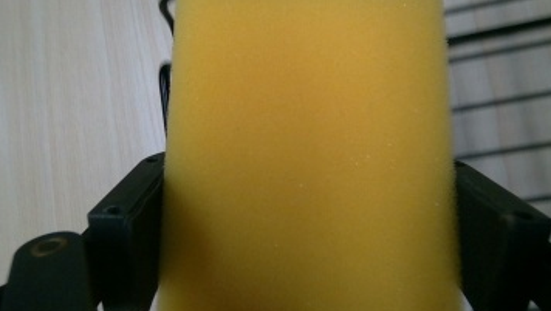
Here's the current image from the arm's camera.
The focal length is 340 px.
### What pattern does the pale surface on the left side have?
Light wood grain

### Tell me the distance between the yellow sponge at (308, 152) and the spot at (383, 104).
18 mm.

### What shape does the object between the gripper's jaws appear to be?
Rectangular block

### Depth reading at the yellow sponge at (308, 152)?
68 mm.

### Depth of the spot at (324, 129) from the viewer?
69 mm.

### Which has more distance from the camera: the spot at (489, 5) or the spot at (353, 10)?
The spot at (489, 5).

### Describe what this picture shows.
A yellow sponge is held between two black gripper jaws above a pale wood-grain surface, with a black wire rack on the right.

